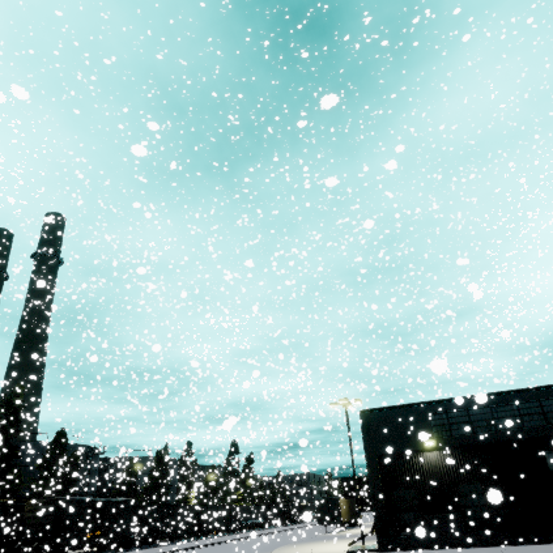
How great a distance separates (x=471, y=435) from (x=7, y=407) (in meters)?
44.4

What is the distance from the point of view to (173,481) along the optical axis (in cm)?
7620

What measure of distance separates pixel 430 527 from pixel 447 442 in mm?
4713

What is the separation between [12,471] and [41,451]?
1185cm

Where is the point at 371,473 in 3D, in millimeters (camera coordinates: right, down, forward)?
(5642, 11766, 23196)

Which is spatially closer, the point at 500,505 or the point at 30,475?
the point at 500,505

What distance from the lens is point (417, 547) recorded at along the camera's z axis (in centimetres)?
2084

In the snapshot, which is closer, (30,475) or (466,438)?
(466,438)

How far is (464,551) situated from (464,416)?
282 inches

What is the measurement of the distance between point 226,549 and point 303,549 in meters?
11.5

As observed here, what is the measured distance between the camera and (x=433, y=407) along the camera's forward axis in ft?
79.1

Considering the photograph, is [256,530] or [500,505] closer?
[500,505]

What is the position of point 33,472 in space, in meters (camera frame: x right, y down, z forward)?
(-31.51, 25.84, 52.49)

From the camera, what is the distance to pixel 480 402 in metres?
5.67

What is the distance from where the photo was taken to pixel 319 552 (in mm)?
24223

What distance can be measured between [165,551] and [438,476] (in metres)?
26.3

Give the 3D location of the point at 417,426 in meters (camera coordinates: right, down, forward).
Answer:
(8.48, 9.16, 23.85)

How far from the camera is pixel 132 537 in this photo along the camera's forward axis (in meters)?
40.8

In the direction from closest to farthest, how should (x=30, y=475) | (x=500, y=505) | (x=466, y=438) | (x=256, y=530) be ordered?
(x=500, y=505)
(x=466, y=438)
(x=30, y=475)
(x=256, y=530)

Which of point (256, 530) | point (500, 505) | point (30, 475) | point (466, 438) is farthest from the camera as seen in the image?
point (256, 530)

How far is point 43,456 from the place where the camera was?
50883 millimetres

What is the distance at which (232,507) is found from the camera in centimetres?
6264

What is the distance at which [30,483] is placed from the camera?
49.1 metres
